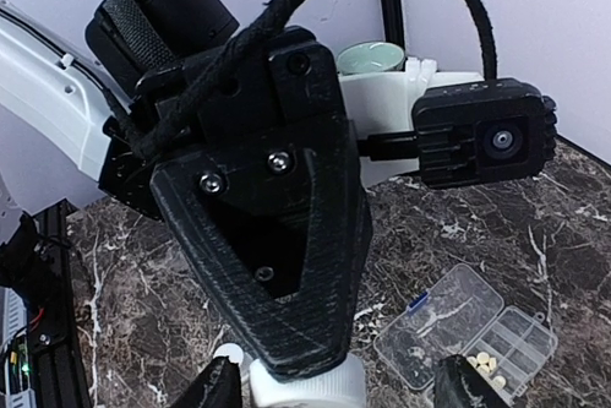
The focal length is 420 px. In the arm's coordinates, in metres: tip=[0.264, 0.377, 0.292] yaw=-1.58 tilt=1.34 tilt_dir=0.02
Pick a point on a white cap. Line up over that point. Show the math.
White cap: at (327, 401)
Going straight down, the gripper lands at: (337, 377)
Gap right in the image: about 0.000 m
Gap up in the image: about -0.012 m
Image right, in the arm's axes = (cos(yaw), sin(yaw)) = (cos(-1.58), sin(-1.58)) = (-0.009, -1.000)
Image up, in the arm's axes = (-sin(yaw), cos(yaw)) = (1.000, -0.009)
Move = gap right * image right + gap up * image up = 0.000 * (-0.009, -1.000) + (-0.012) * (1.000, -0.009) = (-0.012, 0.000) m
New position = tip + move = (0.264, 0.377) + (-0.012, 0.000) = (0.252, 0.377) m
Length of the move = sqrt((-0.012)^2 + 0.000^2) = 0.012 m
Lined up before moving (within 0.02 m)? 0.012 < 0.02, so yes
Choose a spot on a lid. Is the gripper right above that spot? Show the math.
Lid: at (438, 327)
Going straight down, the gripper lands at: (337, 377)
Gap right in the image: about 0.063 m
Gap up in the image: about 0.160 m
Image right, in the arm's axes = (cos(yaw), sin(yaw)) = (cos(-1.58), sin(-1.58)) = (-0.009, -1.000)
Image up, in the arm's axes = (-sin(yaw), cos(yaw)) = (1.000, -0.009)
Move = gap right * image right + gap up * image up = 0.063 * (-0.009, -1.000) + 0.160 * (1.000, -0.009) = (0.159, -0.064) m
New position = tip + move = (0.264, 0.377) + (0.159, -0.064) = (0.423, 0.313) m
Length of the move = sqrt(0.159^2 + (-0.064)^2) = 0.171 m
Lined up (within 0.02 m)? 0.171 >= 0.02, so no
